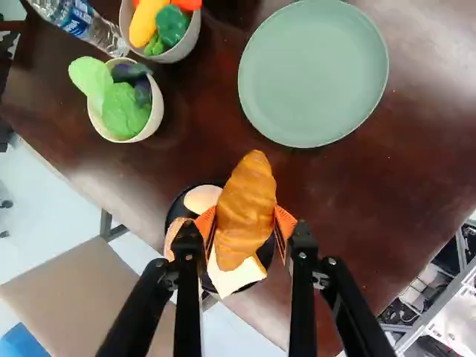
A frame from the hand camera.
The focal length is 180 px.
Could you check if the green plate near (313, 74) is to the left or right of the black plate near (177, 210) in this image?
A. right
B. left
A

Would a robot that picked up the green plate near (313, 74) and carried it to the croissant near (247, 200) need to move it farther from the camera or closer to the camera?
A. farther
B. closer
B

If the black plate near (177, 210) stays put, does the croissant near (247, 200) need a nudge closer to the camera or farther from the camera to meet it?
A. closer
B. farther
B

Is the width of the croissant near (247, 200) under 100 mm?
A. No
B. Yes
B

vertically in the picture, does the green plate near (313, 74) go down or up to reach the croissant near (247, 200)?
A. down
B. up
A

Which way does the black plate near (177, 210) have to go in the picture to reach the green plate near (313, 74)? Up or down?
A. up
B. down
A

